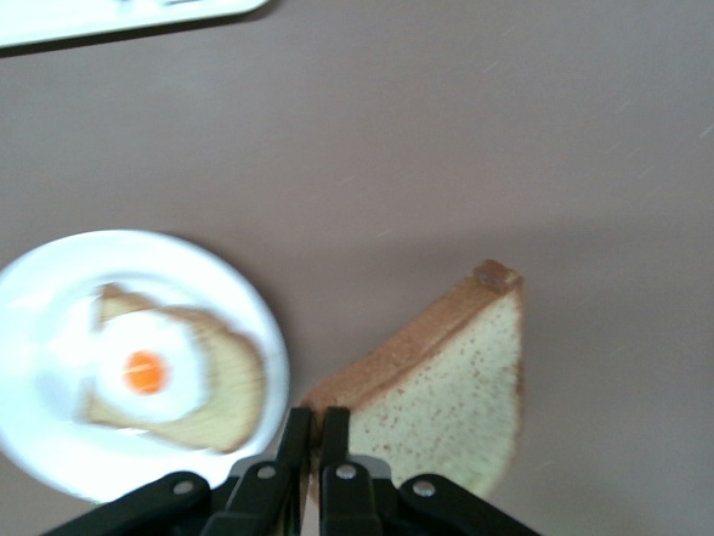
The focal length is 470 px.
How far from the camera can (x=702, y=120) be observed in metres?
0.36

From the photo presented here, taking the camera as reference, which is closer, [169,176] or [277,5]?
[277,5]

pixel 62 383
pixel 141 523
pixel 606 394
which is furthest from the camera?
pixel 606 394

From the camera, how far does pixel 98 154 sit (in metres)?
0.34

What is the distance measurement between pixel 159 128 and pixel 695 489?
57.6cm

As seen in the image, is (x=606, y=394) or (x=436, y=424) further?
(x=606, y=394)

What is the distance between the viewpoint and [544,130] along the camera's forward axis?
0.36 metres

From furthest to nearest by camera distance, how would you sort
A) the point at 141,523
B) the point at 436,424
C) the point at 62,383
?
1. the point at 62,383
2. the point at 436,424
3. the point at 141,523

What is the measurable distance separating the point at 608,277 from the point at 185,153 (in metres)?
0.35

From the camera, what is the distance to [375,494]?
0.12 meters

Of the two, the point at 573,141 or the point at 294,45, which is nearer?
the point at 294,45

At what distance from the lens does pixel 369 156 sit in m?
0.35

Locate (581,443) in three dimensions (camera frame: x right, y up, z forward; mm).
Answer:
(205, -160, 430)

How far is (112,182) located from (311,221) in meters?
0.15

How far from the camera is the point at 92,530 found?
9.5cm

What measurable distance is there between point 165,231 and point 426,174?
0.669 feet

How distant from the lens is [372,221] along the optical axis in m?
0.36

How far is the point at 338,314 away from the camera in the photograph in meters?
0.38

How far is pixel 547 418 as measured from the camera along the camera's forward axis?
0.42 m

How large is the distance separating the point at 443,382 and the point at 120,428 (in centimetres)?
29.6

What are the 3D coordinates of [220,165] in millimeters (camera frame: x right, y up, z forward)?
(-101, 76, 347)

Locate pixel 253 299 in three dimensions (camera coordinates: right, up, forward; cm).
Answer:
(-7.5, -2.3, 34.1)

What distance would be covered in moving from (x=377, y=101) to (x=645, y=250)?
0.826 ft
